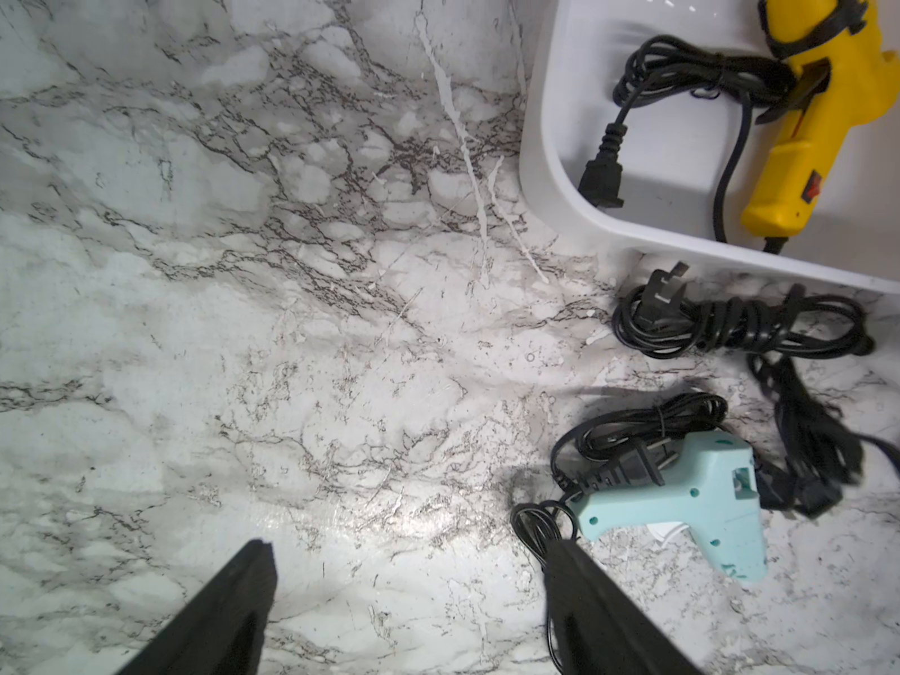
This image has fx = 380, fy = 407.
Imagine wiping the image blank with a sideways stroke beginning at the left border. Does the yellow glue gun @ (825, 36) vanish ahead of the centre point?
Options: no | yes
no
Before grasping, the arm should get the teal hot melt glue gun @ (709, 495) into the image centre. Should the camera yaw right or left?
Options: left | right
right
For a narrow frame that holds only half the photo, right or left, which half should go in so the yellow glue gun @ (825, 36) is included?
Options: right | left
right
